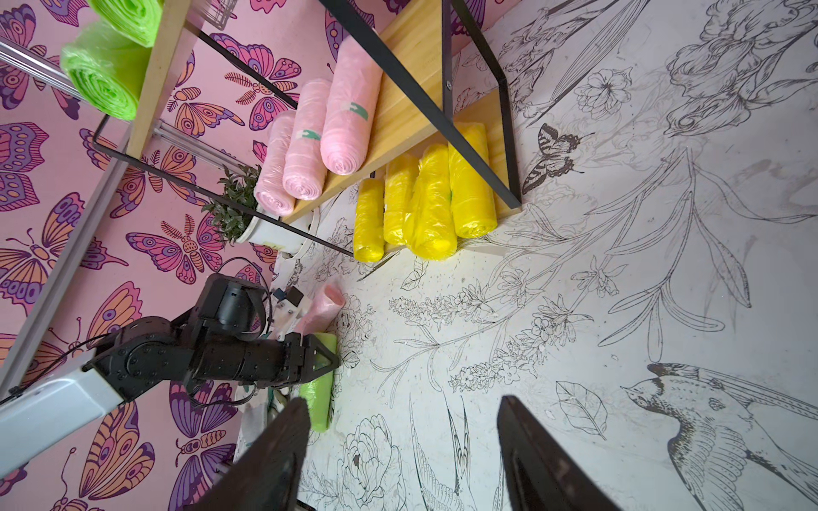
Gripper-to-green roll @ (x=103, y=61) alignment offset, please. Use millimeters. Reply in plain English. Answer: The sideways and vertical offset from the gripper's axis to the green roll @ (x=103, y=61) is 232 millimeters to the left and 111 millimeters up.
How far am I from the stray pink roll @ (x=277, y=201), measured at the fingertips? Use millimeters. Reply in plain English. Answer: The stray pink roll @ (x=277, y=201) is located 344 millimeters from the end effector's fingertips.
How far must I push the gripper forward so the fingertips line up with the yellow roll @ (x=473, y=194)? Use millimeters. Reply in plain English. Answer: The yellow roll @ (x=473, y=194) lies ahead of the gripper tips, along the gripper axis, by 278 millimeters.
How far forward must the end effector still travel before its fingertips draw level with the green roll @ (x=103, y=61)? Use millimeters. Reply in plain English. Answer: Moving straight along its axis, the tool tip reaches the level of the green roll @ (x=103, y=61) after 193 millimeters.
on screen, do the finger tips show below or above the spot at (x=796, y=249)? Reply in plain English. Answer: The finger tips appear below the spot at (x=796, y=249) in the image.
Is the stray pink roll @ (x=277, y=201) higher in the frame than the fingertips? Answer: Yes.
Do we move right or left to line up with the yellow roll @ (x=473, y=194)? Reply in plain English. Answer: The yellow roll @ (x=473, y=194) lies to the gripper's right.
